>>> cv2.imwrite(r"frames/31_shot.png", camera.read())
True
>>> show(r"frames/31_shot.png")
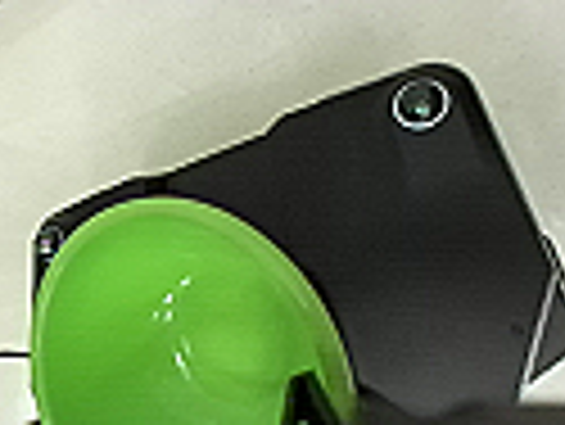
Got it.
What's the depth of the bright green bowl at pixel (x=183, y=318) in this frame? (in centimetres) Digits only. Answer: 17.0
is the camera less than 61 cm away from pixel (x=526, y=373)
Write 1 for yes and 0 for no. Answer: 1
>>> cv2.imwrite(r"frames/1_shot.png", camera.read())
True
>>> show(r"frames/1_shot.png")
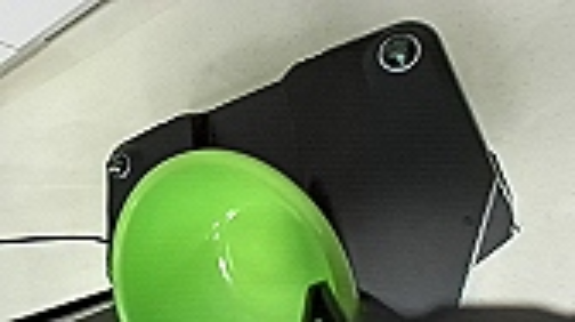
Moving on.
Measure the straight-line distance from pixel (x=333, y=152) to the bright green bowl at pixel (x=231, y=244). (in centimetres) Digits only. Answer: 28.5
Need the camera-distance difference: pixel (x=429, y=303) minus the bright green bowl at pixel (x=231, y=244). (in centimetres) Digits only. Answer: 18.0
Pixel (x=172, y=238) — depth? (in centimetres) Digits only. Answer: 16.4
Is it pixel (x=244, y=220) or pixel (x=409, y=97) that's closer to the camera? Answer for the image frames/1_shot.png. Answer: pixel (x=244, y=220)
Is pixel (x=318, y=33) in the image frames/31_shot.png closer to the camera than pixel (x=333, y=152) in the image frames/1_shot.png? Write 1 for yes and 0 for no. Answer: 0
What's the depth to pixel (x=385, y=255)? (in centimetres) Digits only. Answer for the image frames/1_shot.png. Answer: 38.3
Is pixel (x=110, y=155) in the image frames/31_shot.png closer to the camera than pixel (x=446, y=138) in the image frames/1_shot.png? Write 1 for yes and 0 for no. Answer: 0
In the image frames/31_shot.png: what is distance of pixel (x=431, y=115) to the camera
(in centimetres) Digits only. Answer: 42.9
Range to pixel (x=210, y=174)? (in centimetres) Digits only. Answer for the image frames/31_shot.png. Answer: 59.6
